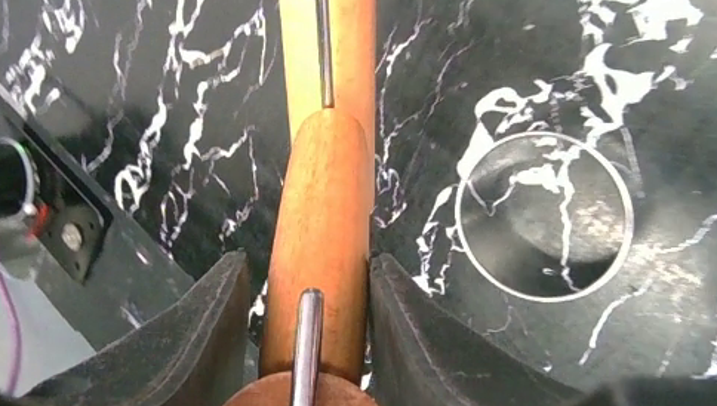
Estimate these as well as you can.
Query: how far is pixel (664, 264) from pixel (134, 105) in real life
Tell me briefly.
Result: Just about 13.0 in.
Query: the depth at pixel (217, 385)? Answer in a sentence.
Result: It's about 2.9 in away.
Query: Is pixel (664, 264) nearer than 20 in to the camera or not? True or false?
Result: true
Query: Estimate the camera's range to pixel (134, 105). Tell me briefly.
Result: Somewhere near 16.8 in.
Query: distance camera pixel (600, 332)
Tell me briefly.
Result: Around 11.5 in.
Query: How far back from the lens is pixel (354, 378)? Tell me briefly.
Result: Depth: 3.1 in.
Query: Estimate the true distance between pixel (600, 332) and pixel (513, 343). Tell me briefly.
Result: Close to 1.6 in.
